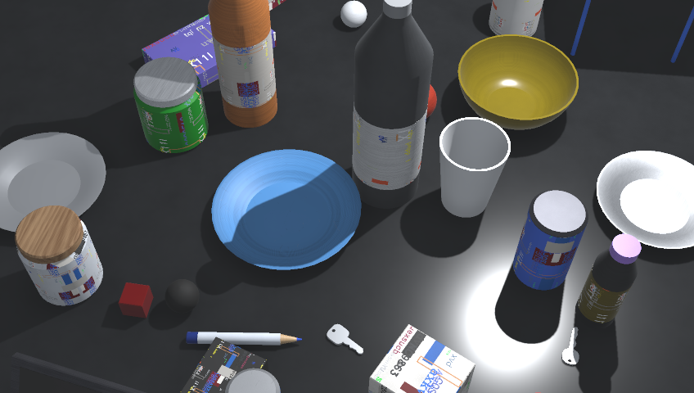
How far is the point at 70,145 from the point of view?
1151 millimetres

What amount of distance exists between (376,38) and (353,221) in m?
0.256

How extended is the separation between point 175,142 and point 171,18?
28.2cm

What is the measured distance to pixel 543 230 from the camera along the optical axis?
94.4 centimetres

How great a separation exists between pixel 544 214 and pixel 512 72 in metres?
0.351

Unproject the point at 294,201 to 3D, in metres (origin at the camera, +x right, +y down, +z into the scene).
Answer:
(-0.069, 0.007, 1.109)

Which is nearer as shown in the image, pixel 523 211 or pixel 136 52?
pixel 523 211

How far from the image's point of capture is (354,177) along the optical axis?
1101mm

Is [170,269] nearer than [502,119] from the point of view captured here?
Yes

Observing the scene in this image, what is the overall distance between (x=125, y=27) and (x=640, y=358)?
2.878 ft

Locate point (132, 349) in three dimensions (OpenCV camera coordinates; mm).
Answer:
(-247, 176, 985)

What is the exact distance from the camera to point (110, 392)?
0.758m

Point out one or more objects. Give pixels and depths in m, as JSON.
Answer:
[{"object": "key", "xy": [343, 338], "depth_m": 0.991}]

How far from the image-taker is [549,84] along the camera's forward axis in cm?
121.9

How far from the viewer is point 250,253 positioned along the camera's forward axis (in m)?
1.047

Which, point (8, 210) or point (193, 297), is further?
point (8, 210)

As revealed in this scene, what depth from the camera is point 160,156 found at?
1158 millimetres

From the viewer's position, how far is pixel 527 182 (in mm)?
1136
